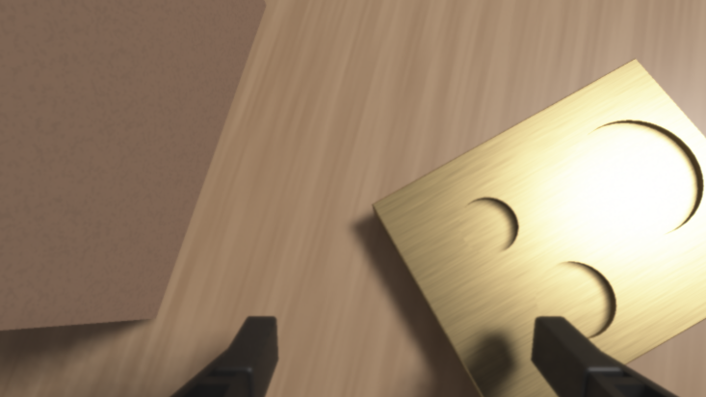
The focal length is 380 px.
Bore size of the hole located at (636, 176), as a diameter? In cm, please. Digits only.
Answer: 4.5
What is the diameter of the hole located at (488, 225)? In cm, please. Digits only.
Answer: 2.1
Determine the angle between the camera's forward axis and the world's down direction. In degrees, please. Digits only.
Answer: 16
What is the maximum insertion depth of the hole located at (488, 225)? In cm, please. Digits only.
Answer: 0.4
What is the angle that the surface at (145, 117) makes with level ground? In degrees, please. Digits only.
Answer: 90
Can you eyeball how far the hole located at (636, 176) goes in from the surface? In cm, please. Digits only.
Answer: 0.3
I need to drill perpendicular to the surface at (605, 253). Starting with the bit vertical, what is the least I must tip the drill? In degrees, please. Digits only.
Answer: 0
